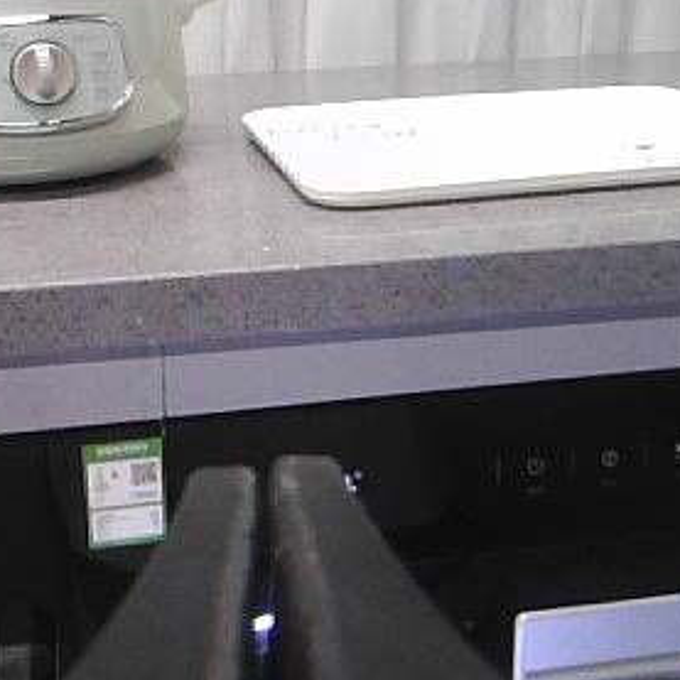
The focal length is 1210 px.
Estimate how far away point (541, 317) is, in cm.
69.2
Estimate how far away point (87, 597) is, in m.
0.706
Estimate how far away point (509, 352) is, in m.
0.702
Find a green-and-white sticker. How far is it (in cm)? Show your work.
Location: (126, 504)
Endpoints: (87, 495), (163, 490)
Size in pixels = √((163 − 87)² + (495 − 490)²) = 76 px
Actual size ≈ 4.3 cm
Depth = focal length × actual size / size in pixels = 1210 × 4.3 / 76 = 68.5 cm
